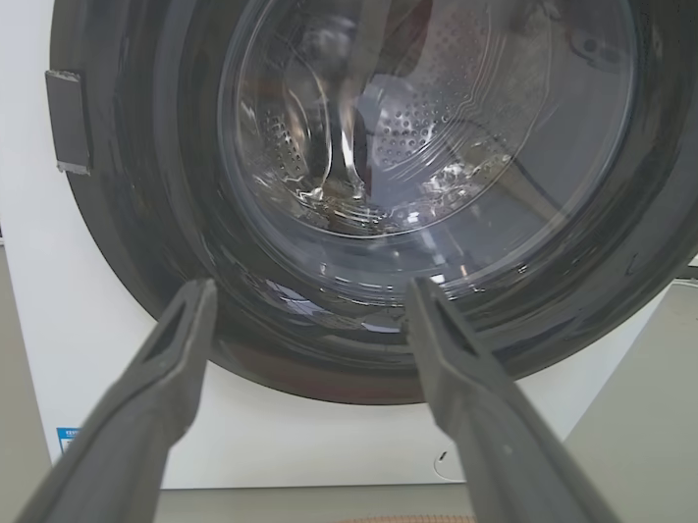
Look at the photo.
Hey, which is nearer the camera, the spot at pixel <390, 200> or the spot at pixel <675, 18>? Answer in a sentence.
Of the spot at pixel <390, 200> and the spot at pixel <675, 18>, the shallower in depth is the spot at pixel <675, 18>.
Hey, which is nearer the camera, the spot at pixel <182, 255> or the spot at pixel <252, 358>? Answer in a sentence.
Of the spot at pixel <182, 255> and the spot at pixel <252, 358>, the shallower in depth is the spot at pixel <182, 255>.
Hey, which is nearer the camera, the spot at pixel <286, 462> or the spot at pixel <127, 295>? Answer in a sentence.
Of the spot at pixel <286, 462> and the spot at pixel <127, 295>, the shallower in depth is the spot at pixel <127, 295>.
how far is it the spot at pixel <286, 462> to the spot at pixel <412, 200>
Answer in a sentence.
The 3D distance between the spot at pixel <286, 462> and the spot at pixel <412, 200> comes to 314 mm.
